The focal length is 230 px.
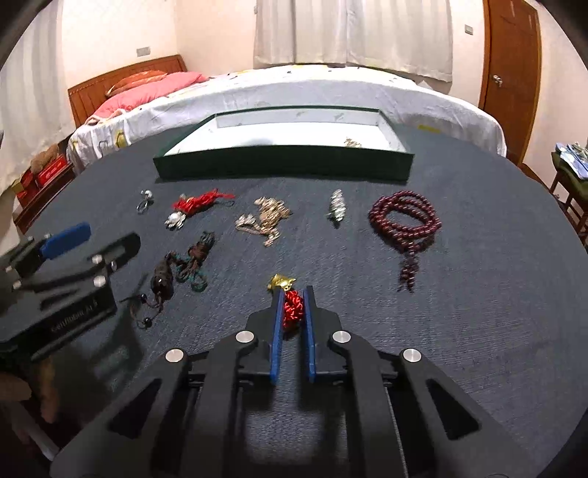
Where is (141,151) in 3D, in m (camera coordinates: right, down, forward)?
(-0.365, -0.205, 0.424)

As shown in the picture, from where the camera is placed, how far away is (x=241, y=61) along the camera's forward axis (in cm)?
158.1

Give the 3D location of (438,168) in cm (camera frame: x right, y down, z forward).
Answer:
(20.2, -9.6, 26.1)

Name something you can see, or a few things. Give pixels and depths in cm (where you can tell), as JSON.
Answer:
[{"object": "silver brooch", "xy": [336, 210], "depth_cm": 18.8}, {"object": "red knotted cord charm", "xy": [293, 308]}]

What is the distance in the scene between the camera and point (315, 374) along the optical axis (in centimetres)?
6.1

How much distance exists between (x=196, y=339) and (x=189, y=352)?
0.40 inches

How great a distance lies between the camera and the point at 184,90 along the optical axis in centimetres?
98.1

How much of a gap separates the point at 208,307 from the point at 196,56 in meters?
2.496

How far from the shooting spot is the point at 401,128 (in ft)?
1.414

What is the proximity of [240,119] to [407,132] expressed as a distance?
0.348 m

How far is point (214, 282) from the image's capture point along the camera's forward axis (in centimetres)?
15.1

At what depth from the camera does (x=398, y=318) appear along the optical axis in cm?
12.2

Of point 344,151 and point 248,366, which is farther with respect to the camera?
point 344,151

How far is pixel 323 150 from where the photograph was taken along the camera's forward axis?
22.0 centimetres

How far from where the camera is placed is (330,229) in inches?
7.19

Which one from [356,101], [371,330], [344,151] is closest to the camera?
[371,330]

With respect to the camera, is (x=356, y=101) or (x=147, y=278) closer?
(x=147, y=278)

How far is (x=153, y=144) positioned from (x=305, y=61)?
161.0 centimetres
